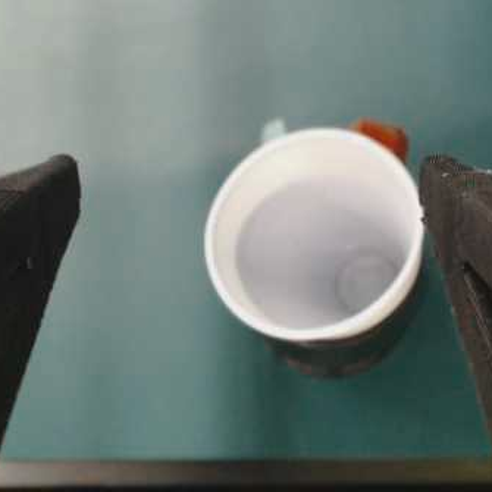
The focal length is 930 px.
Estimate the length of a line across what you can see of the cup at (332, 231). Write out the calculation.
True size ~ 8.0 cm
Opposite edges: (256, 331), (394, 152)
Apparent size = sqrt((394 - 256)**2 + (331 - 152)**2) = 226 px
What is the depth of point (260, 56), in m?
0.464
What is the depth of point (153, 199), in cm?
43.5
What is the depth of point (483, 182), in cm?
10.5
